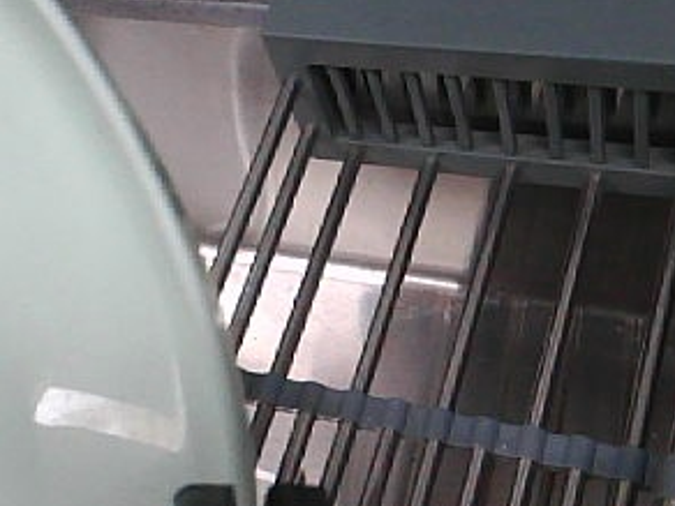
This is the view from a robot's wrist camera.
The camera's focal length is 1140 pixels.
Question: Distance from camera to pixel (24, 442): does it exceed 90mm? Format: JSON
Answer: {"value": true}

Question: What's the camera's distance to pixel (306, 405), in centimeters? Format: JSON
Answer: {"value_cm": 44.2}

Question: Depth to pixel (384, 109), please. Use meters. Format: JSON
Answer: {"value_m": 0.494}

